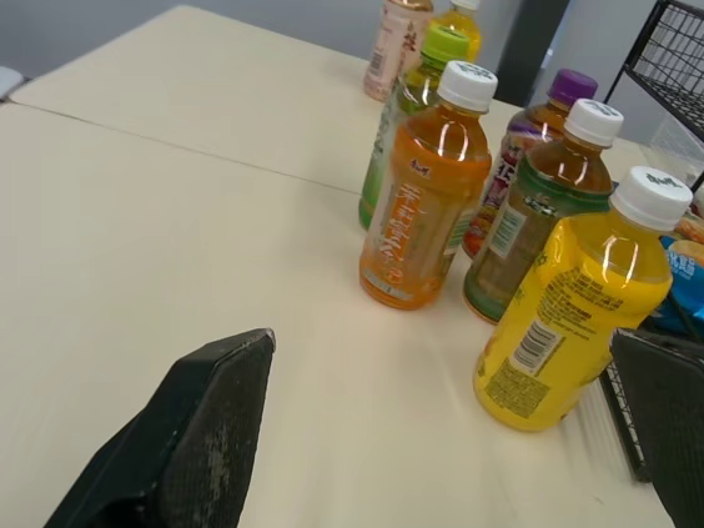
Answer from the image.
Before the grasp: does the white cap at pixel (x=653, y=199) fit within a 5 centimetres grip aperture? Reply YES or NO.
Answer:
YES.
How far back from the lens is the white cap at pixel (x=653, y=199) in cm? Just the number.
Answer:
20.8
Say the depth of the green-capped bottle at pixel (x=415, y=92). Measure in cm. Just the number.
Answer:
32.8
